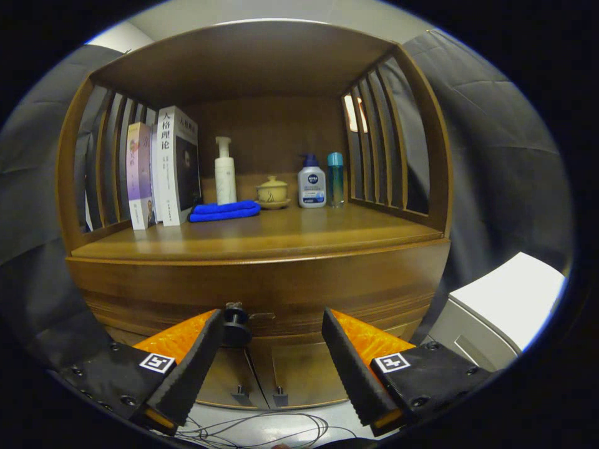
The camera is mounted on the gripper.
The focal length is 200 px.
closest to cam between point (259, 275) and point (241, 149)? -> point (259, 275)
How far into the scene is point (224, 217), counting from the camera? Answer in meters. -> roughly 0.352 metres
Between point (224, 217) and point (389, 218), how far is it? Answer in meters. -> roughly 0.289 metres
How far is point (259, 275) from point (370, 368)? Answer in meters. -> roughly 0.142 metres
